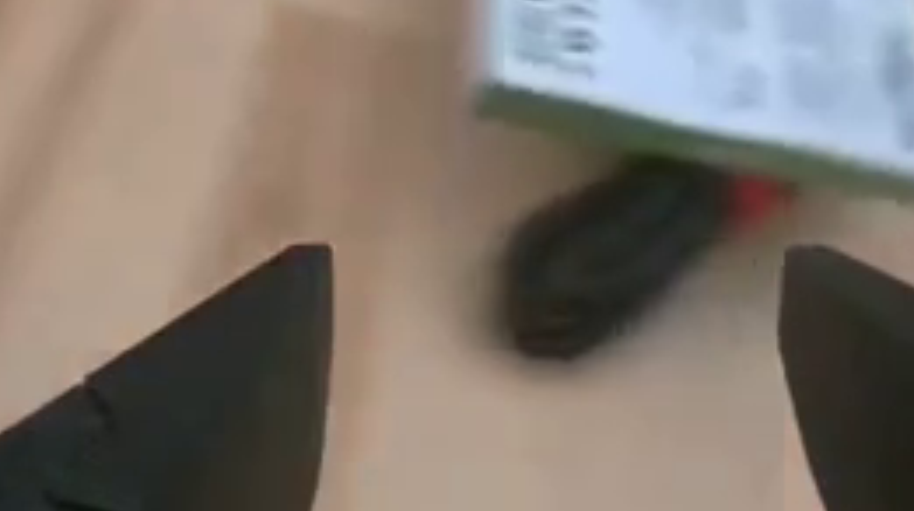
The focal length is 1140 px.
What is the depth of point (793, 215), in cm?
29.2
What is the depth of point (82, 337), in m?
0.23
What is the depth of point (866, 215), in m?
0.30
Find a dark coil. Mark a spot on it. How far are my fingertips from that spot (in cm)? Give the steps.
Where the fingertips would meet: pixel (567, 285), depth ~ 10.9 cm
Dark coil: pixel (611, 246), depth ~ 24.2 cm
Forward = object depth - fingertip depth = 24.2 - 10.9 = 13.3 cm
Right of the fingertips ~ 2.2 cm
Down from the fingertips ~ 1.5 cm
Total distance = sqrt(forward**2 + right**2 + down**2) = sqrt(13.3**2 + 2.2**2 + 1.5**2) = 13.6 cm
